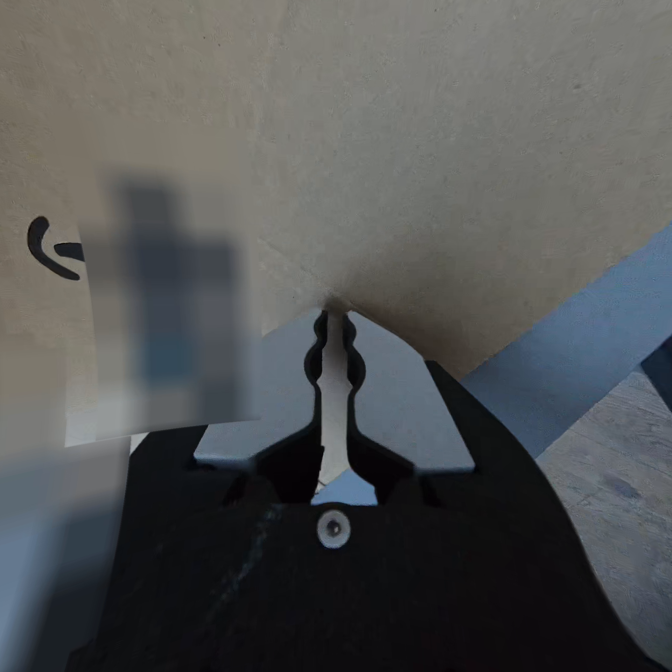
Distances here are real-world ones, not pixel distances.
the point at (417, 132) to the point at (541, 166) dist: 4.2 cm
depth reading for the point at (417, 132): 10.0 cm
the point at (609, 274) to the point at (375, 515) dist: 11.1 cm
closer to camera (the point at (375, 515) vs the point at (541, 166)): the point at (375, 515)
